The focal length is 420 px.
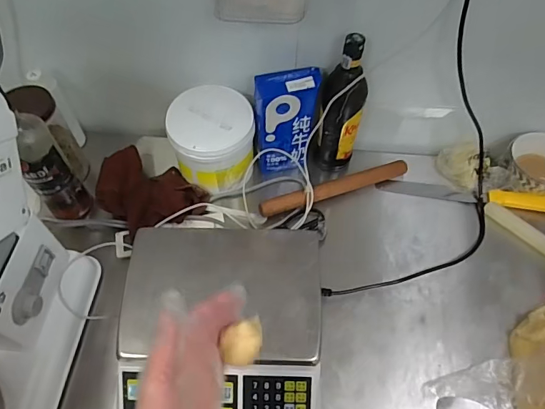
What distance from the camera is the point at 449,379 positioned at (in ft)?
2.091

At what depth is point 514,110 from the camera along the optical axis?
906mm

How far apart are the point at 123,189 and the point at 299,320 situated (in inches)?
15.93

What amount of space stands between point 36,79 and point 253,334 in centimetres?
65.1

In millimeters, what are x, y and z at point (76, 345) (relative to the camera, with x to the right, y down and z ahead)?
(-316, 226, 667)

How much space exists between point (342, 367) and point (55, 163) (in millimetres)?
568

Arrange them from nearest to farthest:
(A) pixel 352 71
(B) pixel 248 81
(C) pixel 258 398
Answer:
(C) pixel 258 398
(A) pixel 352 71
(B) pixel 248 81

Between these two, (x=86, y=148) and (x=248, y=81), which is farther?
(x=86, y=148)

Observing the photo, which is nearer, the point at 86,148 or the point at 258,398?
the point at 258,398

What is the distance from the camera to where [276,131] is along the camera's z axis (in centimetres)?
76.6

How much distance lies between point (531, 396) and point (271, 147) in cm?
55.3

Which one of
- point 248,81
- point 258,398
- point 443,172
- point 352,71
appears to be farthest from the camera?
point 443,172

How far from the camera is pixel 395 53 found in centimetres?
71.2

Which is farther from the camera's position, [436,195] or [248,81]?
[436,195]

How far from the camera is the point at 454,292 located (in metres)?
0.722

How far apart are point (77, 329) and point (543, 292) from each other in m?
0.780

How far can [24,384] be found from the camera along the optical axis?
0.594 meters

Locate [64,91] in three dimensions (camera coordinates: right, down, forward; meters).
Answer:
(-0.433, -0.234, 0.860)

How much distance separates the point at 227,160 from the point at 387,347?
41.1cm

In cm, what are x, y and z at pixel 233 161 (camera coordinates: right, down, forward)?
(-7.2, -7.8, 76.8)

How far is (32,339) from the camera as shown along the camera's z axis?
62.2 centimetres

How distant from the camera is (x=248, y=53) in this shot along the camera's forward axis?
2.477 ft

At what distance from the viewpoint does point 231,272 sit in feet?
2.046
